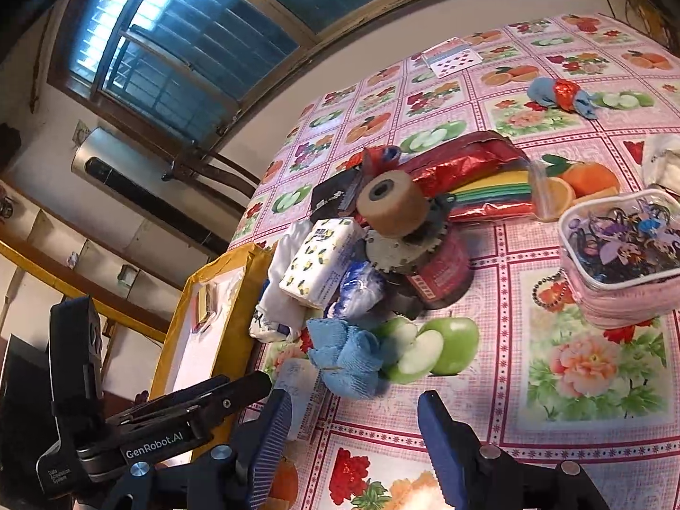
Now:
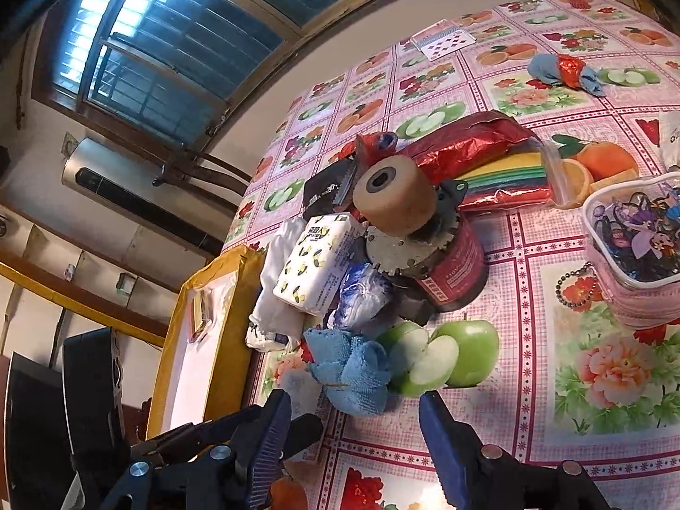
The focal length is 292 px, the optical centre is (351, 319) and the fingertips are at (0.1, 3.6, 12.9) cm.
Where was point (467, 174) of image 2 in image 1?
[459, 188]
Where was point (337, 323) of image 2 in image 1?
[336, 313]
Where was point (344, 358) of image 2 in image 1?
[341, 344]
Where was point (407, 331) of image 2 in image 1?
[398, 326]
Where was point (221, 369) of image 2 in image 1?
[223, 359]
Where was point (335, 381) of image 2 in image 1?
[332, 365]
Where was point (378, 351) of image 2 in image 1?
[371, 341]
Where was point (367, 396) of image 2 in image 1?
[359, 379]
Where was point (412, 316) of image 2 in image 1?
[403, 310]
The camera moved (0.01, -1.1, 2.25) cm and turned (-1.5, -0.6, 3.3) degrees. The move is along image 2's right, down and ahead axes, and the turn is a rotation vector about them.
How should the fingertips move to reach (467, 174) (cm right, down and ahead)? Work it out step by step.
Same point in image 1: (459, 188)
Lens distortion: too large to triangulate
Depth by eye ≈ 17.8 cm
Right of the camera ≈ 8.2 cm
Down from the camera ≈ -10.4 cm
From the fingertips = (right, down, depth) - fingertips = (8.2, -10.4, 17.8) - (0.1, 3.6, 12.9) = (8.1, -14.0, 4.9) cm
If I closed now, would that point be between the fingertips? no
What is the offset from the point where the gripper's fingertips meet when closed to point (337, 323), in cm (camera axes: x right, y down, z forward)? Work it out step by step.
Same point in image 1: (336, 313)
Lens distortion: small
Without the rotation = (336, 313) rotated by (1.5, 0.6, -3.3) degrees = (339, 306)
Parallax in y = 306 - 323 = -17 px
Pixels from centre = 306 - 319 = -13 px
Depth = (focal length * move down - pixels from centre * move ahead) / parallax = (292 * (-1.1) - (-13) * 2.25) / (-17) = (-321.2 - (-29.25)) / (-17) = -291.95 / (-17) = 17.2 cm
Right of the camera = (x - centre x) * depth / focal length = (337 - 351) * 17.2 / 292 = -0.8 cm
Down from the camera = (y - centre y) * depth / focal length = (323 - 319) * 17.2 / 292 = 0.2 cm
From the fingertips = (right, down, depth) - fingertips = (-0.8, 0.2, 17.2) - (0.1, 3.6, 12.9) = (-0.9, -3.4, 4.3) cm
If I closed now, would that point be between the fingertips? no
